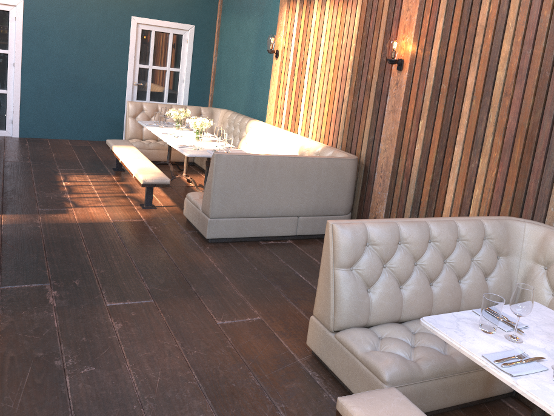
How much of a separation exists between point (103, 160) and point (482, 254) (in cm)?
594

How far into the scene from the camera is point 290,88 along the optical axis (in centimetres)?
714

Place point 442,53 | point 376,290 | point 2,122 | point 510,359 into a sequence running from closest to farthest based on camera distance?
point 510,359
point 376,290
point 442,53
point 2,122

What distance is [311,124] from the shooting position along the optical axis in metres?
6.68

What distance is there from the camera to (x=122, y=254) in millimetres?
4517

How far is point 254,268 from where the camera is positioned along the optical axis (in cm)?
460

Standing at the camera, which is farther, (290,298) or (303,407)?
(290,298)

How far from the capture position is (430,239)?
342 cm

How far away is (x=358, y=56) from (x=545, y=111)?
2.42 meters

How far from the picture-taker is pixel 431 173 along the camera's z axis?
15.8 ft

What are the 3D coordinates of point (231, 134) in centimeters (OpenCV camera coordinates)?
(-71, -115, 830)

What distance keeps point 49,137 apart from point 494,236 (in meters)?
7.71

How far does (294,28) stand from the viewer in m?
7.02

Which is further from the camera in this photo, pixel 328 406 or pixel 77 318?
pixel 77 318

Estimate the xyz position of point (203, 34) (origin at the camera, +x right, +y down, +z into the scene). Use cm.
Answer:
(-135, -319, 964)

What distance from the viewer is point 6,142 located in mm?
8282

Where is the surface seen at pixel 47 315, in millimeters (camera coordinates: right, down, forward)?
(-1440, 671, 3422)

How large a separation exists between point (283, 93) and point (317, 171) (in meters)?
2.35

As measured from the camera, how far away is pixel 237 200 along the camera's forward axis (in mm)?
5021

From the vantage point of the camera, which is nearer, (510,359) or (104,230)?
(510,359)

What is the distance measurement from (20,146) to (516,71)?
7.09 meters

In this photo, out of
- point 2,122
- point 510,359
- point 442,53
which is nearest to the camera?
point 510,359

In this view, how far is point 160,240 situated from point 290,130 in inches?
113
